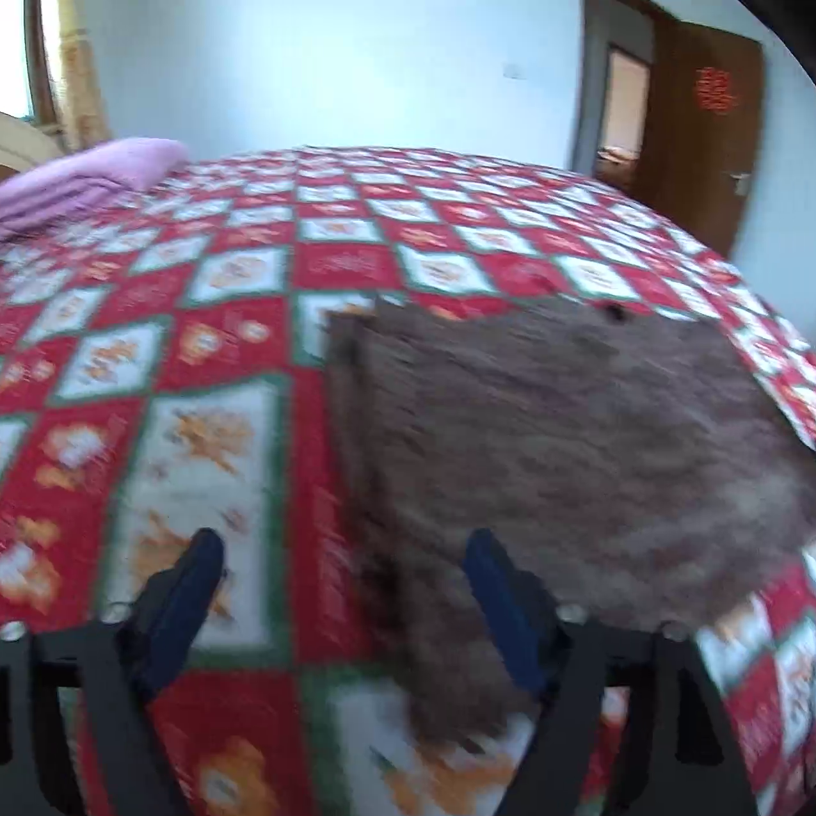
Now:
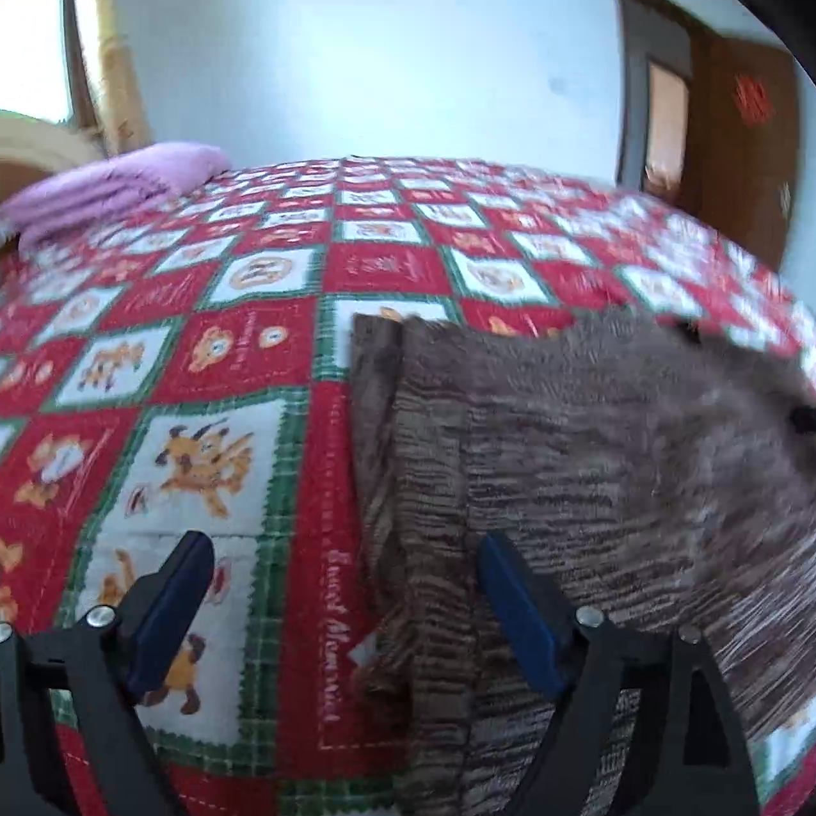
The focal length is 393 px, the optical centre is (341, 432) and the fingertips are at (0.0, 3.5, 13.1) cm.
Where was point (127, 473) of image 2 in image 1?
[145, 451]
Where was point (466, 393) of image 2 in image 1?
[423, 374]
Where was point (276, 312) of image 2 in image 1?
[255, 309]
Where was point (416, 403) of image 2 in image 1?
[383, 384]
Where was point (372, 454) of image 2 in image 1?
[351, 425]
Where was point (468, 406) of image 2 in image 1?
[426, 385]
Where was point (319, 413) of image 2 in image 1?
[303, 395]
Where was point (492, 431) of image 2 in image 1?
[448, 405]
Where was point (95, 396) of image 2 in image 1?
[100, 389]
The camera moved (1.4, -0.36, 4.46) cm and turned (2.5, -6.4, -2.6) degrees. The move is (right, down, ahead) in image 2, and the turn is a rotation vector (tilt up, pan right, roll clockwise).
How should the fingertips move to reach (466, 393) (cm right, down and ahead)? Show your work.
In image 1: (423, 374)
Lens distortion: small
With the camera's turn undone = (423, 374) rotated by (-2.5, 6.4, 2.6) degrees = (472, 395)
Disparity in x = 472 - 466 = 6 px, too small to triangulate
Estimated depth ≈ 17.1 cm
Right of the camera ≈ 5.6 cm
Down from the camera ≈ -1.8 cm
From the fingertips = (right, down, depth) - fingertips = (5.6, -1.8, 17.1) - (0.0, 3.5, 13.1) = (5.6, -5.3, 4.0) cm
Between the fingers? no
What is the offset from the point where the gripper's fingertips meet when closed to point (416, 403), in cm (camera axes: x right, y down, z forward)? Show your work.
In image 1: (383, 384)
Lens distortion: too large to triangulate
Estimated depth ≈ 16.9 cm
Right of the camera = (x - centre x) * depth / focal length = (416 - 341) * 16.9 / 393 = 3.2 cm
Down from the camera = (y - centre y) * depth / focal length = (403 - 432) * 16.9 / 393 = -1.2 cm
From the fingertips = (right, down, depth) - fingertips = (3.2, -1.2, 16.9) - (0.0, 3.5, 13.1) = (3.2, -4.7, 3.8) cm
Between the fingers? no
